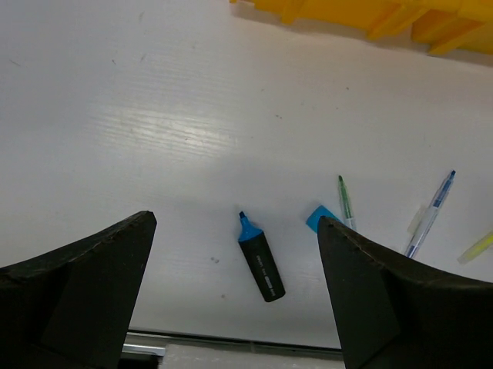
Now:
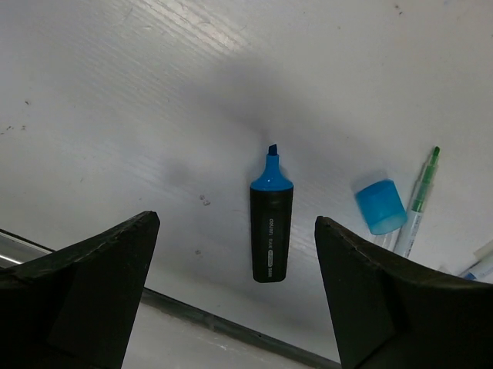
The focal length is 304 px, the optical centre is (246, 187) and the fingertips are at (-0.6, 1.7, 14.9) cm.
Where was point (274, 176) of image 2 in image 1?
[249, 229]
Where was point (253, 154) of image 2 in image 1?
[233, 221]
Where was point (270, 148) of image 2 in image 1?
[240, 214]
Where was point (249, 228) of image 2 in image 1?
[248, 267]
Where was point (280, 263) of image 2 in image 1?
[276, 283]
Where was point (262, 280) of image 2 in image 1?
[270, 299]
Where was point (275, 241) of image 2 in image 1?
[266, 269]
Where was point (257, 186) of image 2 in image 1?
[242, 239]
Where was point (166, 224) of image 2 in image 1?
[196, 285]
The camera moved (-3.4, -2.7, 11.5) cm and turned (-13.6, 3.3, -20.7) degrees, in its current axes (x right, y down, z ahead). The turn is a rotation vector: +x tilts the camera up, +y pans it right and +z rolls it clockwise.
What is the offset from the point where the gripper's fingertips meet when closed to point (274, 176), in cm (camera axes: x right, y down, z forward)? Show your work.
In image 1: (249, 229)
Lens distortion: small
With the camera's turn undone = (249, 229) rotated by (13.6, -3.3, 20.7) degrees = (230, 153)
Parallax in x = 230 - 274 = -44 px
Pixels from centre = 230 - 246 = -16 px
Depth = (focal length × move right - pixels from centre × move ahead) / parallax = (304 × (-3.4) - (-16) × 11.5) / (-44) = (-1033.6 - (-184)) / (-44) = -849.6 / (-44) = 19.3 cm
Right of the camera = (x - centre x) × depth / focal length = (274 - 246) × 19.3 / 304 = 1.8 cm
Down from the camera = (y - centre y) × depth / focal length = (176 - 187) × 19.3 / 304 = -0.7 cm
From the fingertips = (right, down, depth) - fingertips = (1.8, -0.7, 19.3) - (-0.6, 1.7, 14.9) = (2.4, -2.4, 4.4) cm
Is that point where the fingertips would close? no
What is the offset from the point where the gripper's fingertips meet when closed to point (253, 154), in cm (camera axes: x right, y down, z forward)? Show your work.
In image 1: (233, 221)
Lens distortion: small
With the camera's turn undone = (233, 221) rotated by (13.6, -3.3, 20.7) degrees = (217, 140)
Parallax in x = 217 - 253 = -36 px
Pixels from centre = 217 - 246 = -29 px
Depth = (focal length × move right - pixels from centre × move ahead) / parallax = (304 × (-3.4) - (-29) × 11.5) / (-36) = (-1033.6 - (-333.5)) / (-36) = -700.1 / (-36) = 19.4 cm
Right of the camera = (x - centre x) × depth / focal length = (253 - 246) × 19.4 / 304 = 0.4 cm
Down from the camera = (y - centre y) × depth / focal length = (154 - 187) × 19.4 / 304 = -2.1 cm
From the fingertips = (right, down, depth) - fingertips = (0.4, -2.1, 19.4) - (-0.6, 1.7, 14.9) = (1.0, -3.8, 4.5) cm
Is that point where the fingertips would close? no
